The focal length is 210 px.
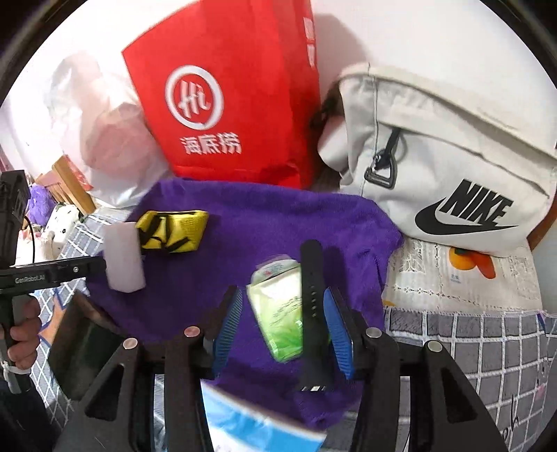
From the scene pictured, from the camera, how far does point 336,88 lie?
0.193m

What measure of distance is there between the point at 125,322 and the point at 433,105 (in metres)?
0.365

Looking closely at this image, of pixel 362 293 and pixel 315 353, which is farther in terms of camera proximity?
pixel 362 293

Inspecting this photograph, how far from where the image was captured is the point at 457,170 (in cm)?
14.3

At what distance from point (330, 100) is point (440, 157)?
15.2 cm

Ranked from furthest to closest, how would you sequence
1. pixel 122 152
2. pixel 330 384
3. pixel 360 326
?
pixel 122 152 → pixel 330 384 → pixel 360 326

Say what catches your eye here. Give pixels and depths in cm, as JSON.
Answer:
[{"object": "grey Nike bag", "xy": [449, 167], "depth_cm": 14.6}]

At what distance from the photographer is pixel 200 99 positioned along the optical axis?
0.190 m

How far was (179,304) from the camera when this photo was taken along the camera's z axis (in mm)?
203

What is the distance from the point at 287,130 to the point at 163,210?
22.5 centimetres

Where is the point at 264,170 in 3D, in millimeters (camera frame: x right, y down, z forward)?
(-23, -79, 247)

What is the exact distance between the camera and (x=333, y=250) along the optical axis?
21.2 cm

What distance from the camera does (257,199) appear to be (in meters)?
0.259

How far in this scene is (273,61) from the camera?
0.143 metres

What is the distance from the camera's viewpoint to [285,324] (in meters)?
0.160

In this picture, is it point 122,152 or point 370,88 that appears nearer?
point 370,88

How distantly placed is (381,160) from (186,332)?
0.694 ft

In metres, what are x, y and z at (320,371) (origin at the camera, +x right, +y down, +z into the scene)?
(0.027, 0.096, 0.129)
